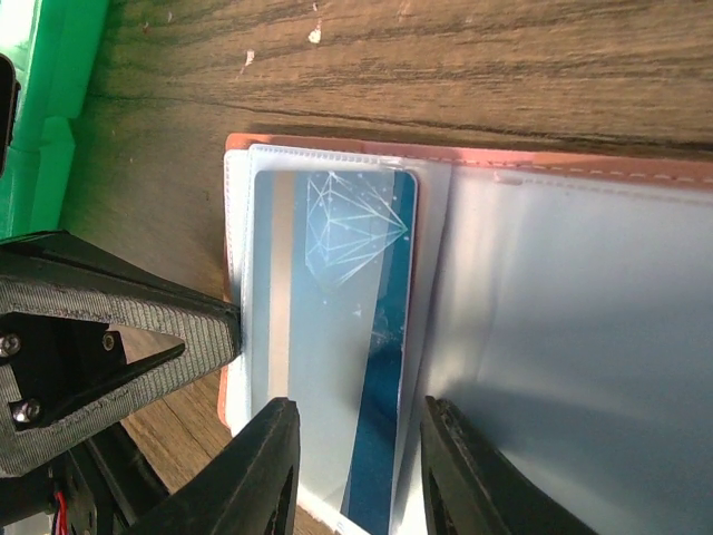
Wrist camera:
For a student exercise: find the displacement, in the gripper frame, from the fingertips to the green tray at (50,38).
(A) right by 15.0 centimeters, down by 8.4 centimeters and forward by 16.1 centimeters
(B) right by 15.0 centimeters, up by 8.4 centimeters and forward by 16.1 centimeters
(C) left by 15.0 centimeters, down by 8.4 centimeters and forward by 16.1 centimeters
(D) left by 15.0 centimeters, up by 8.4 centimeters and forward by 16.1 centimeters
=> (D) left by 15.0 centimeters, up by 8.4 centimeters and forward by 16.1 centimeters
